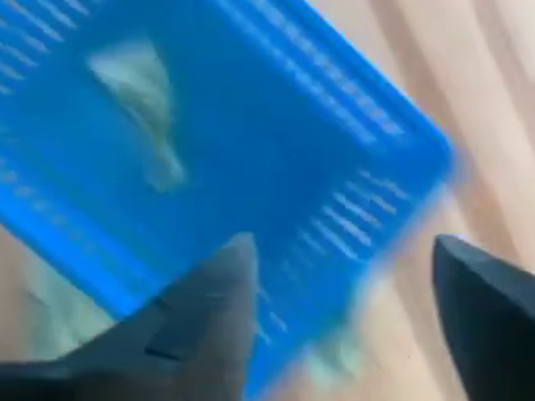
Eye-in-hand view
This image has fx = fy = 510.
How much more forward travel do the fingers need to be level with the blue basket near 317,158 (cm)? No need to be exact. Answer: 11
